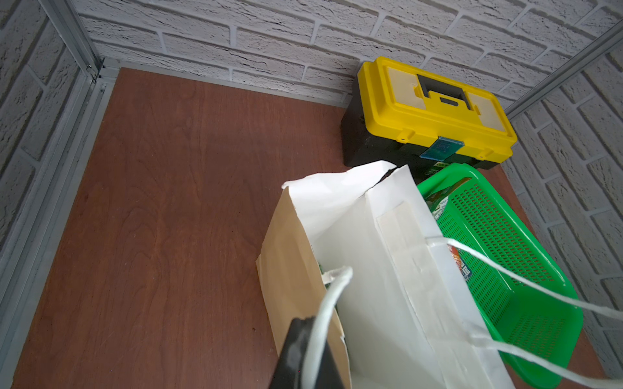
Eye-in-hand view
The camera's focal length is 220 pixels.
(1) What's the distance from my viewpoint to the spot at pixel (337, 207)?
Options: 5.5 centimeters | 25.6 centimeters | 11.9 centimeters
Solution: 25.6 centimeters
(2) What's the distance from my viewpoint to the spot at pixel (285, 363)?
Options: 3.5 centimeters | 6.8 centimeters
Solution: 6.8 centimeters
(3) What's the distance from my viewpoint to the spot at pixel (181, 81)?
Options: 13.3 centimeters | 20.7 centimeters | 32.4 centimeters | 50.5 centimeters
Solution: 50.5 centimeters
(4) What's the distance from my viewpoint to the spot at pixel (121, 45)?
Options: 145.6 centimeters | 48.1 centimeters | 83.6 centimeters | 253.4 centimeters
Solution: 48.1 centimeters
